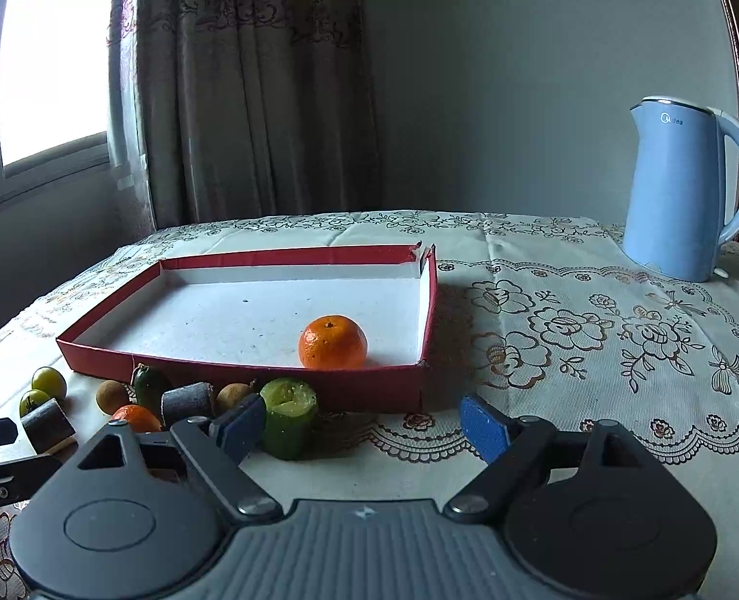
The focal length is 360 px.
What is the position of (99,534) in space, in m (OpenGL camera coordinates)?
(-0.044, -0.038, -0.037)

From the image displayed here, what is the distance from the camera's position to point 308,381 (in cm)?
19.3

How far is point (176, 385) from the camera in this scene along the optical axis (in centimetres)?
20.4

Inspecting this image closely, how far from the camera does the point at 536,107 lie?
0.874m

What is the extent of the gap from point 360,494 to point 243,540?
122mm

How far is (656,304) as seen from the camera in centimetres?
28.3

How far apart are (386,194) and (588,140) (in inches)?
29.93

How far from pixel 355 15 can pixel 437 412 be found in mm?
1408

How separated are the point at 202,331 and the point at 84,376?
123 millimetres

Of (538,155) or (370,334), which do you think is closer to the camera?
(370,334)

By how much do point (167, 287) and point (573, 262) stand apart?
0.487 meters

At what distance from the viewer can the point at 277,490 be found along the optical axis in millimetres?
156

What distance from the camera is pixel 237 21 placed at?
72.3 cm

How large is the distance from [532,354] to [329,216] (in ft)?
1.554

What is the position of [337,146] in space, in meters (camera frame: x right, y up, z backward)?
(-0.108, 0.534, -1.175)

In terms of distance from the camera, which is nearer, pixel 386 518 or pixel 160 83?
pixel 386 518

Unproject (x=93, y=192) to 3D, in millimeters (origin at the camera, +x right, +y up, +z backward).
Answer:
(-730, 295, -723)

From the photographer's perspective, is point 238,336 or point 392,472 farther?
point 238,336

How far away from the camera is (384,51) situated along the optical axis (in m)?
1.086

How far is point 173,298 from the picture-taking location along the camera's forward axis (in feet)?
1.190

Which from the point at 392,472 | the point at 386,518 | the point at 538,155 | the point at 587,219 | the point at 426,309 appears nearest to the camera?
the point at 386,518

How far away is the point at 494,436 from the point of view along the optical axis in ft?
0.322

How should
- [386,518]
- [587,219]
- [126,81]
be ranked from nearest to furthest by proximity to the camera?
[386,518], [587,219], [126,81]
